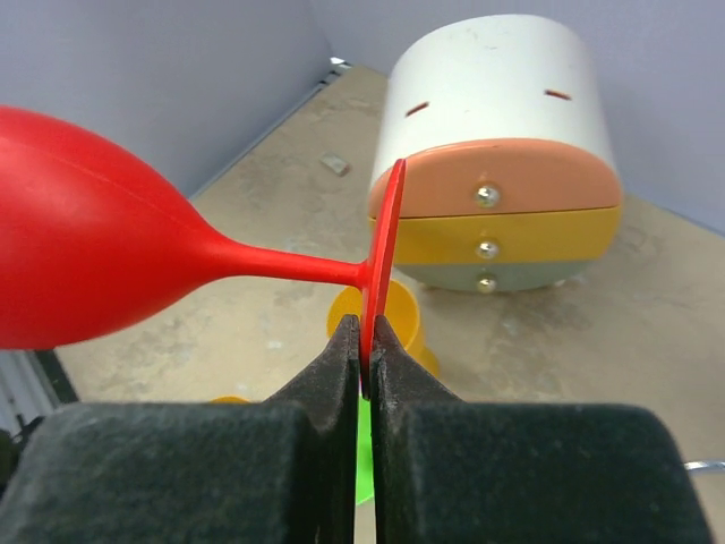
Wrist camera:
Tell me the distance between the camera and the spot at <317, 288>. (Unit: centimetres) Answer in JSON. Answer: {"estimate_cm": 61.2}
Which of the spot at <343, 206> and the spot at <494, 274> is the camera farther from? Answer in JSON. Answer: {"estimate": "spot at <343, 206>"}
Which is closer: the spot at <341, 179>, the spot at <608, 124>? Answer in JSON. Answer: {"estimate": "spot at <608, 124>"}
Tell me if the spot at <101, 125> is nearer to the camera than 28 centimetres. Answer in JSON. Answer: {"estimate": false}
